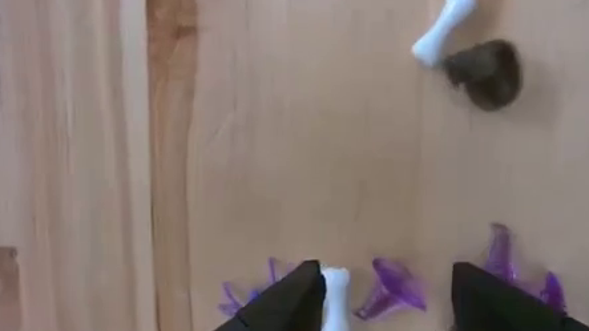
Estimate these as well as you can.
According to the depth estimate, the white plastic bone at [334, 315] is fifteen centimetres from the camera.
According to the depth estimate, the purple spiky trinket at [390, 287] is fifteen centimetres from the camera.
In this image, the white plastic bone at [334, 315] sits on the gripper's left.
